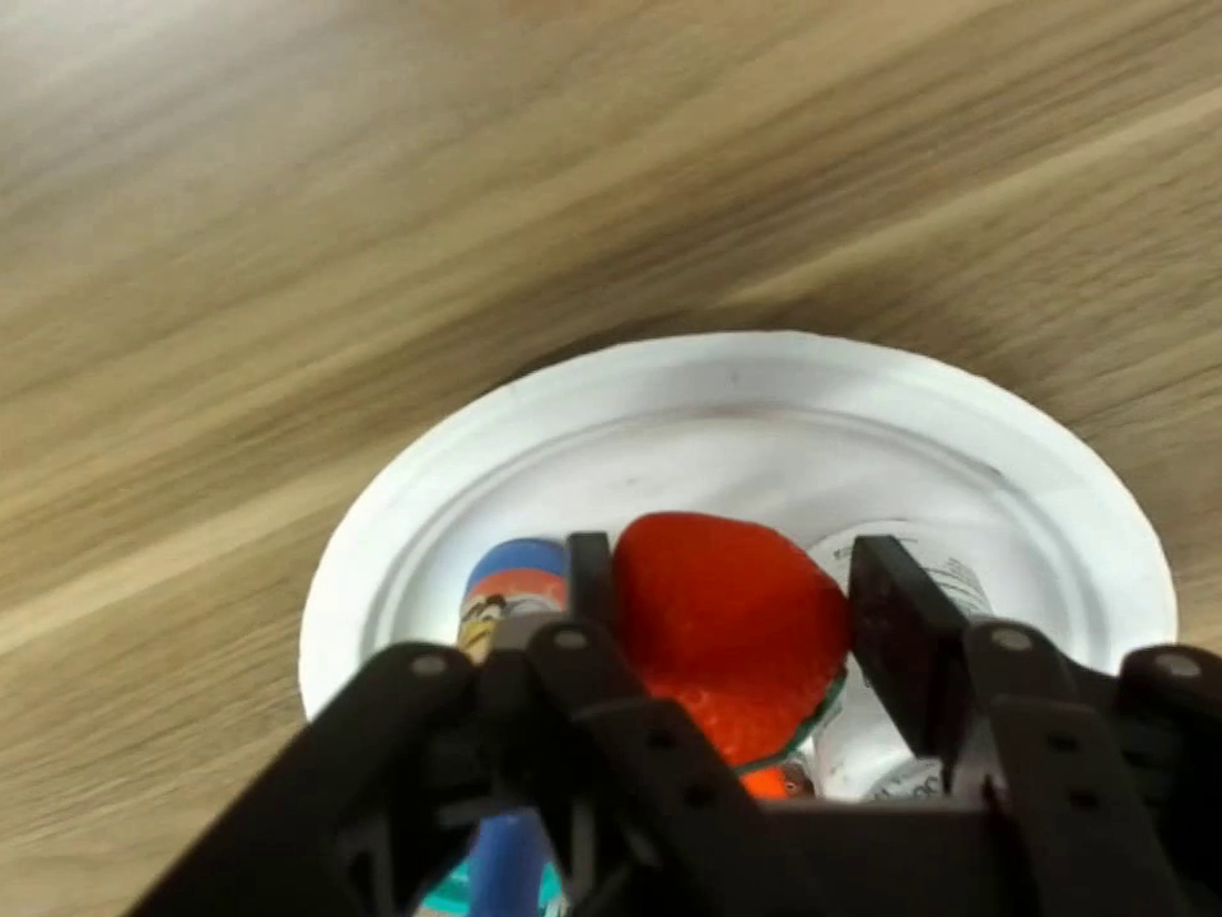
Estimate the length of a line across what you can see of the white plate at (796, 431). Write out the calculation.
True size ≈ 17.7 cm
Opposite edges: (332, 535), (1126, 489)
Size in the image = √((1126 − 332)² + (535 − 489)²) = 795 px
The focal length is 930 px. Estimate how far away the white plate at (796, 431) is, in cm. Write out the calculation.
Depth = focal length × true size / size in the image = 930 × 17.7 / 795 = 20.7 cm
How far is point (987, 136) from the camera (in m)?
0.181
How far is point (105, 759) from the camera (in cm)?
29.7
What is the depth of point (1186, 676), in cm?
11.5
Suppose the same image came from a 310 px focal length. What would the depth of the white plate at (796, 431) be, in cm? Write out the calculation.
Depth = focal length × true size / size in the image = 310 × 17.7 / 795 = 6.9 cm
